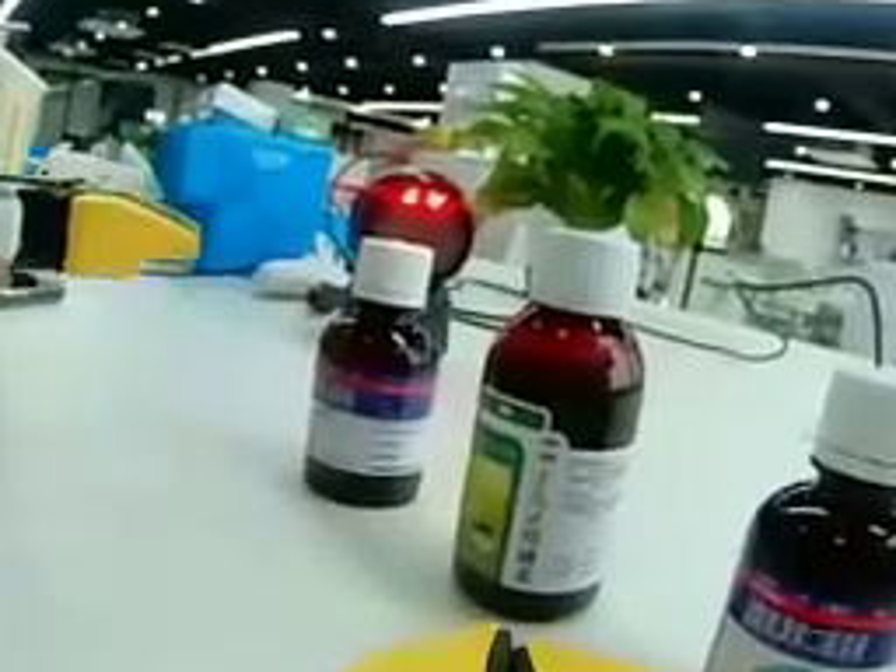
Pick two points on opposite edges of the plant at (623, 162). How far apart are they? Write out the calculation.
True size ≈ 32.5 cm
Edge pixels: (467, 133), (708, 179)
Apparent size = √((708 − 467)² + (179 − 133)²) = 245 px
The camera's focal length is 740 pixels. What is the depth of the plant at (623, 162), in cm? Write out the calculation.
Distance from the camera = focal length × true size / apparent size = 740 × 32.5 / 245 = 98.2 cm
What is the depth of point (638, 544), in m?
0.284
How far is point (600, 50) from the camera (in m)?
5.253
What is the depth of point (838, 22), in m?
4.385
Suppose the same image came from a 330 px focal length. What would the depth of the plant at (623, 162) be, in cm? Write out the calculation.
Distance from the camera = focal length × true size / apparent size = 330 × 32.5 / 245 = 43.8 cm
